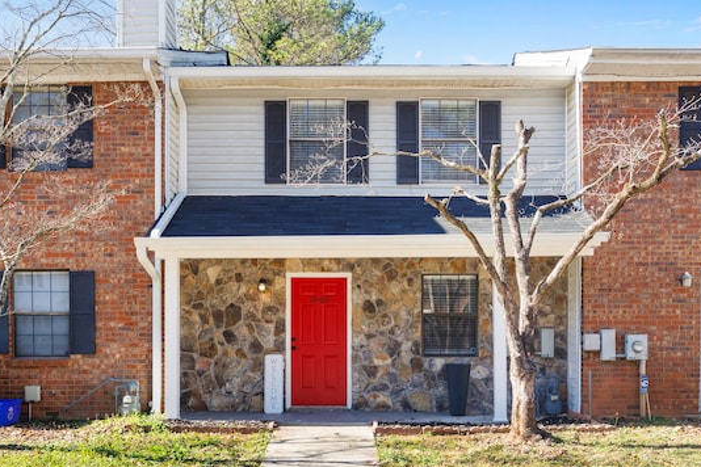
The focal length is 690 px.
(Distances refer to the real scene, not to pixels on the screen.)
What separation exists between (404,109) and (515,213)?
3.29 m

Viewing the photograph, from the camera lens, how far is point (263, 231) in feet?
30.4

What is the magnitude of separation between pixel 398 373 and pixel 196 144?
463cm

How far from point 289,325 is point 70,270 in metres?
3.19

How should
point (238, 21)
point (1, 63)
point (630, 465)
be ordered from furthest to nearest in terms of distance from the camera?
point (238, 21) > point (1, 63) > point (630, 465)

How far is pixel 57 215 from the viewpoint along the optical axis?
977cm

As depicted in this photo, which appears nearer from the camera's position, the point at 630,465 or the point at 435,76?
the point at 630,465

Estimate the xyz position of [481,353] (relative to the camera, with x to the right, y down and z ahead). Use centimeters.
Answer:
(194, 178, 1022)

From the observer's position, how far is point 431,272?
1035 cm

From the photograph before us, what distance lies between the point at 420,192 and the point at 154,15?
198 inches

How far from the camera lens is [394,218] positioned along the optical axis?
980cm

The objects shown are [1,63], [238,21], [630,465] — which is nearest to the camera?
[630,465]

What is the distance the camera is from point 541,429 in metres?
8.05

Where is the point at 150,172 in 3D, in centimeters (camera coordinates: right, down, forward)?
(-282, -86, 983)

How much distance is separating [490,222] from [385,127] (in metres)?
2.32

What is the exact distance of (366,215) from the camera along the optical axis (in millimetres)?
9919

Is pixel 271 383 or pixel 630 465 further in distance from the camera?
pixel 271 383

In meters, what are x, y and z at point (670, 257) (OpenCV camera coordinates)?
(4.52, 0.34, 9.73)

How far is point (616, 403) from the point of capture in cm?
963

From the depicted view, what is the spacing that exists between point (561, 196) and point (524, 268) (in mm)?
2925

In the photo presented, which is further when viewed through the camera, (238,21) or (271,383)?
(238,21)

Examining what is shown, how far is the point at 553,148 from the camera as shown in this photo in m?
10.6

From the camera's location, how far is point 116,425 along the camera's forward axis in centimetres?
873
